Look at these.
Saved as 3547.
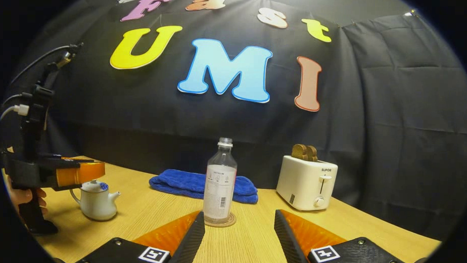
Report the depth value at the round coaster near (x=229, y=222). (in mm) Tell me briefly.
Approximately 290 mm.
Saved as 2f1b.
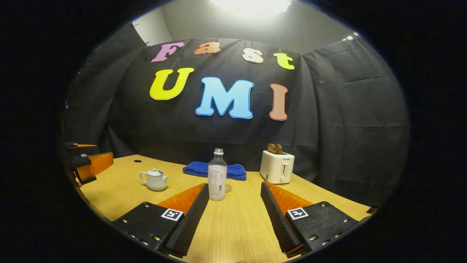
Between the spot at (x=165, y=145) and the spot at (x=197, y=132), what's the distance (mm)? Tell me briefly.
About 253 mm apart.
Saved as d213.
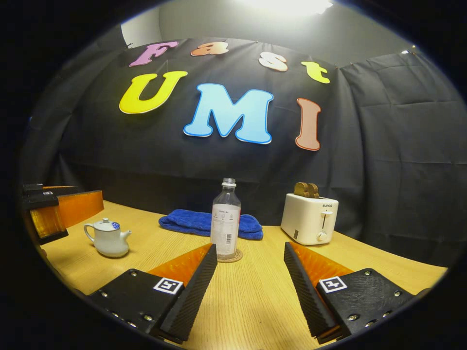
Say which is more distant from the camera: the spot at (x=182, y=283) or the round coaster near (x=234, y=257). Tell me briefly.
Farther: the round coaster near (x=234, y=257)
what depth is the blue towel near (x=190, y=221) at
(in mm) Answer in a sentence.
I'd say 451 mm.
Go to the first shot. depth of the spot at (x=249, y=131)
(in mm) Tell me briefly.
About 601 mm from the camera.
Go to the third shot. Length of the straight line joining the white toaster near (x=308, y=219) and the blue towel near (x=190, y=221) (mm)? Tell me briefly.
354 mm
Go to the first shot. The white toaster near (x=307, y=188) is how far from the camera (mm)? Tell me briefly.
375 mm or so.
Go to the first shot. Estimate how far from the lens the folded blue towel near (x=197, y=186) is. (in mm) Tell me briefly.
429 mm.
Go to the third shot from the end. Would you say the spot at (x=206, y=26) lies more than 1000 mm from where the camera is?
no
